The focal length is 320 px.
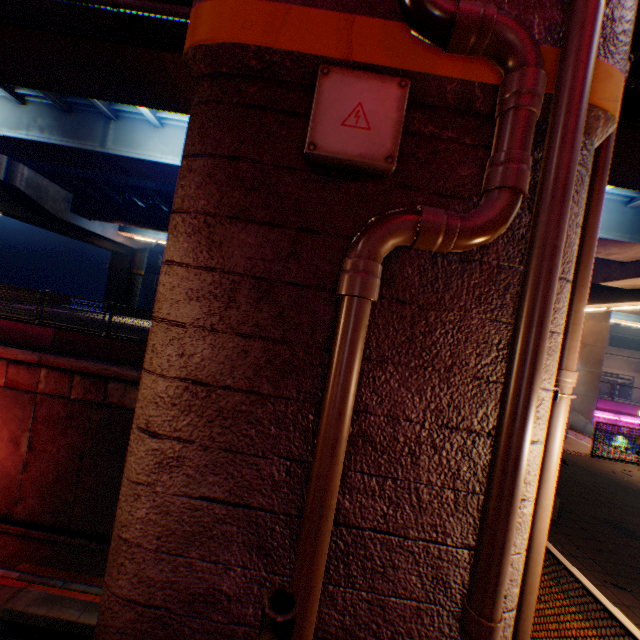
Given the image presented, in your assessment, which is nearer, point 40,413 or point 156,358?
point 156,358

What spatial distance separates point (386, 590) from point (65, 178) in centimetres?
2846

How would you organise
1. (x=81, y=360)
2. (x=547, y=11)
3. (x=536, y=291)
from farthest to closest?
(x=81, y=360) → (x=547, y=11) → (x=536, y=291)

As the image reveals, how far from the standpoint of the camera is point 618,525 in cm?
609

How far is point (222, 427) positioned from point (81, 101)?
15.0 m

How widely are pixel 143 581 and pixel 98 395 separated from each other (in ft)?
37.1

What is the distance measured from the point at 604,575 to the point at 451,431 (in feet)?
15.6

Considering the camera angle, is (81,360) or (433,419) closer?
(433,419)

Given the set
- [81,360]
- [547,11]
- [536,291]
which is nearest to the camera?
[536,291]

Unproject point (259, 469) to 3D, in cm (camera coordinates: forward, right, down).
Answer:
(224, -42, 104)

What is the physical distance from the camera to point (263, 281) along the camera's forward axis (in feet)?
7.38

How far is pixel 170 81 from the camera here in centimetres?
735

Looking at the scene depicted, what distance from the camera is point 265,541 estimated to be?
2.23m

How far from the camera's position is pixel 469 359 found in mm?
2225

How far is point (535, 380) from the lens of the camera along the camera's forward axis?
6.19 feet

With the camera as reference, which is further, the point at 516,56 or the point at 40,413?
the point at 40,413

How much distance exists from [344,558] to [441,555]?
67 cm

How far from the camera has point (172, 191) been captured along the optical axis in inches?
778

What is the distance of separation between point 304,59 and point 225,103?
627 mm

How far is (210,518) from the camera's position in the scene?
2236 millimetres

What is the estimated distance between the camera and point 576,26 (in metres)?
1.93

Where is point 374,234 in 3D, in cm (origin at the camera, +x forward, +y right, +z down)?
(192, 33, -51)

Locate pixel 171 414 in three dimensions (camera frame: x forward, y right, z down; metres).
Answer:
(2.26, -1.05, 0.67)
